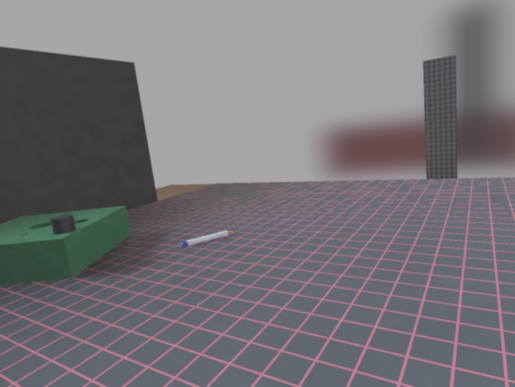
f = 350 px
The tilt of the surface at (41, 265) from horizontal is 90°.
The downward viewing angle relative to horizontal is 10°.
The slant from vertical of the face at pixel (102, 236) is 0°.
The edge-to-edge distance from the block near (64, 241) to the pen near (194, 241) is 127 mm.
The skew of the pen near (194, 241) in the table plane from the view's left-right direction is 29°.
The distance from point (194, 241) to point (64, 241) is 182 mm.
